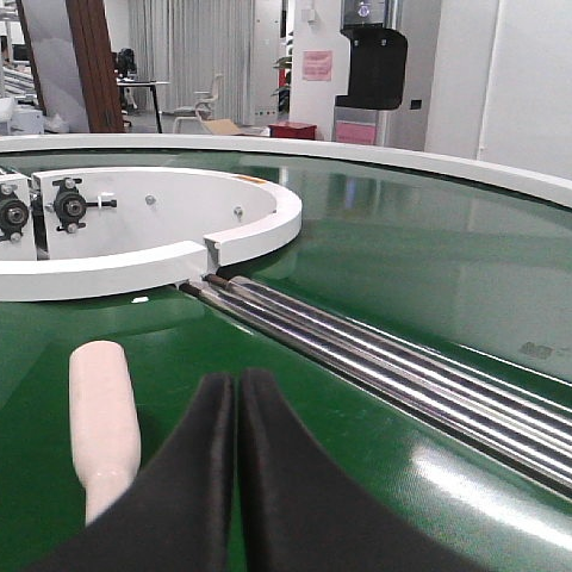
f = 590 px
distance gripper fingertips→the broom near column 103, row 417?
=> 23.3 cm
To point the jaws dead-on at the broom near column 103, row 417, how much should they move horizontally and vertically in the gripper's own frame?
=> 7.0 cm left, 12.9 cm down
